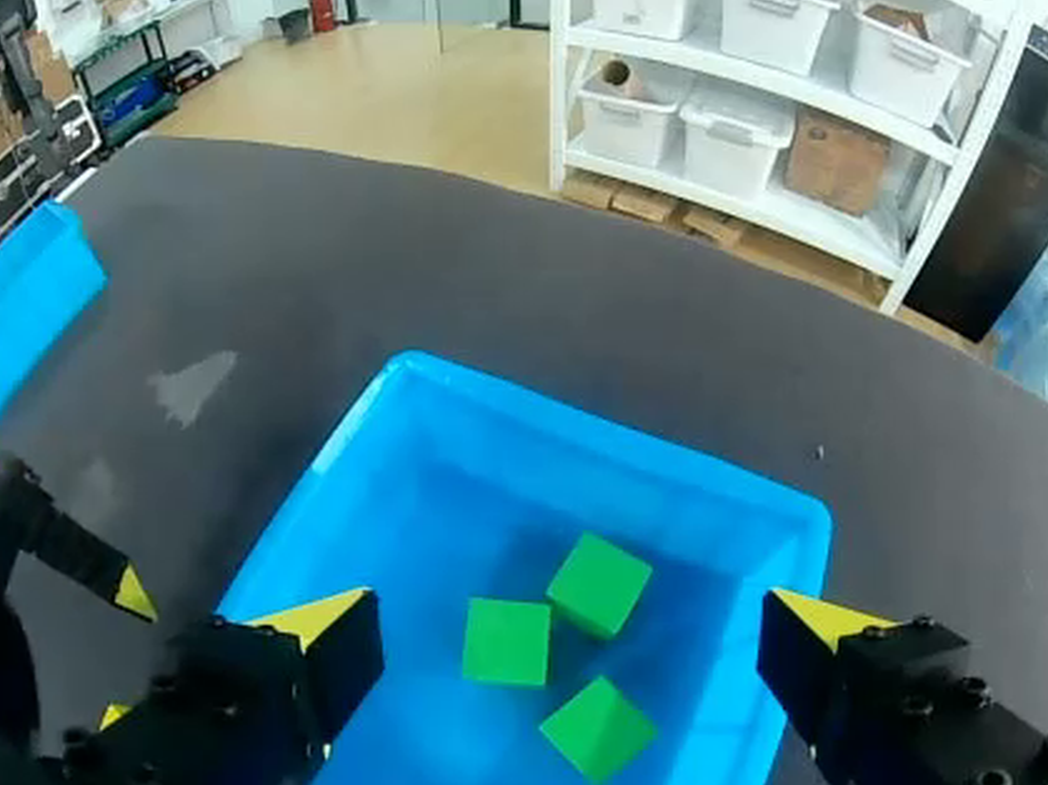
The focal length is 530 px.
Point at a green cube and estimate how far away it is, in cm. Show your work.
Location: (599, 586)
Opposite edges: (575, 623), (620, 547)
Apparent size = √((620 − 575)² + (623 − 547)²) = 88 px
Actual size ≈ 3.2 cm
Distance from the camera = focal length × actual size ÷ apparent size = 530 × 3.2 ÷ 88 = 19.3 cm
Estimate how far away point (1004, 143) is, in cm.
88.2
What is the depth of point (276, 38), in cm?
288.0
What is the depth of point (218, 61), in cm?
252.8
